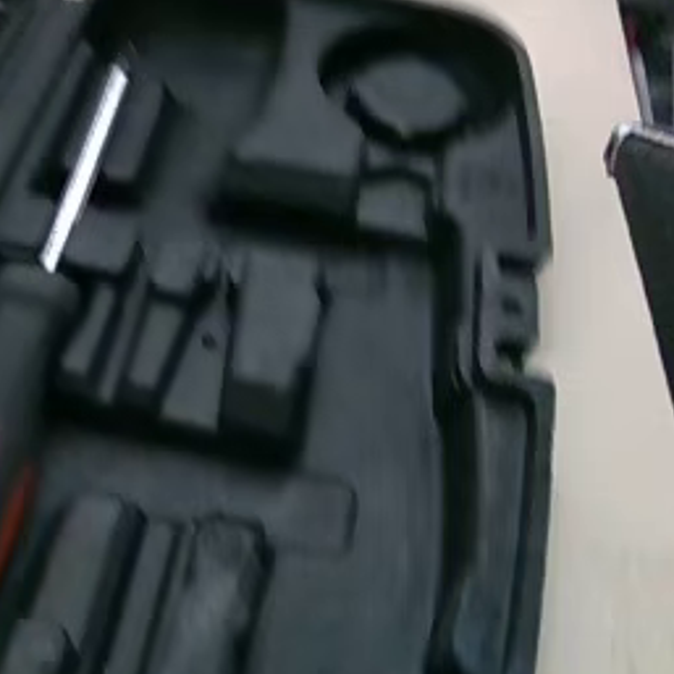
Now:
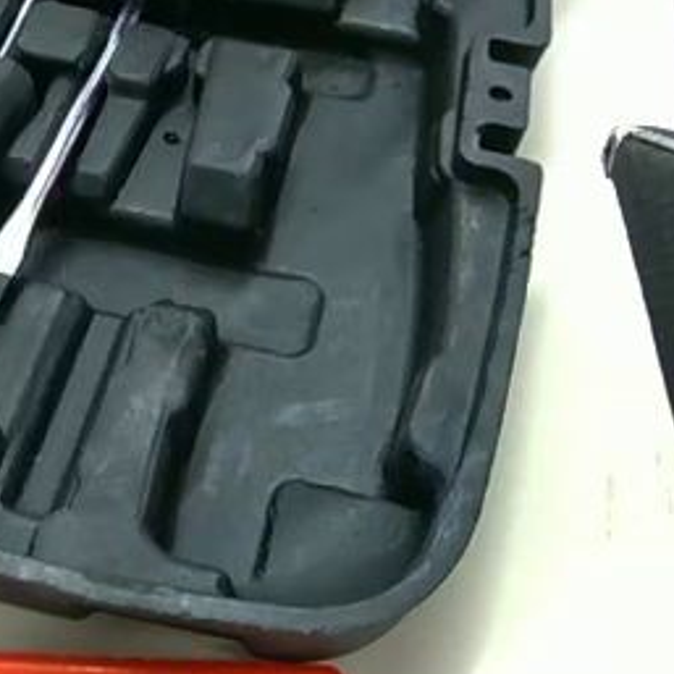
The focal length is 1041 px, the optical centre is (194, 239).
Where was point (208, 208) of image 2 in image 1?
[249, 416]
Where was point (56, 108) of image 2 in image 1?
[102, 319]
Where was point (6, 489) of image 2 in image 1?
out of view
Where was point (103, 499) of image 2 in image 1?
out of view
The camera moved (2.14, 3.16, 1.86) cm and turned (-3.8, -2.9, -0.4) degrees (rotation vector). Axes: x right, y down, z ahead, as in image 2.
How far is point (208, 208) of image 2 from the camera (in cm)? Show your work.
Same point in image 1: (249, 416)
Lens distortion: small
Without the rotation = (249, 416) rotated by (3.8, 2.9, 0.4) degrees = (300, 347)
Shift in y = 347 - 208 = 139 px
Pixels from centre = 347 - 239 = 108 px
Depth = (focal length * move down - pixels from centre * move ahead) / shift = (1041 * 3.16 - 108 * 1.86) / 139 = (3289.56 - 200.88) / 139 = 3088.68 / 139 = 22.2 cm
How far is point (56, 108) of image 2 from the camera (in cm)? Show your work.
Same point in image 1: (102, 319)
Lens distortion: small
Without the rotation = (102, 319) rotated by (3.8, 2.9, 0.4) degrees = (155, 249)
Shift in y = 249 - 108 = 141 px
Pixels from centre = 249 - 239 = 10 px
Depth = (focal length * move down - pixels from centre * move ahead) / shift = (1041 * 3.16 - 10 * 1.86) / 141 = (3289.56 - 18.6) / 141 = 3270.96 / 141 = 23.2 cm
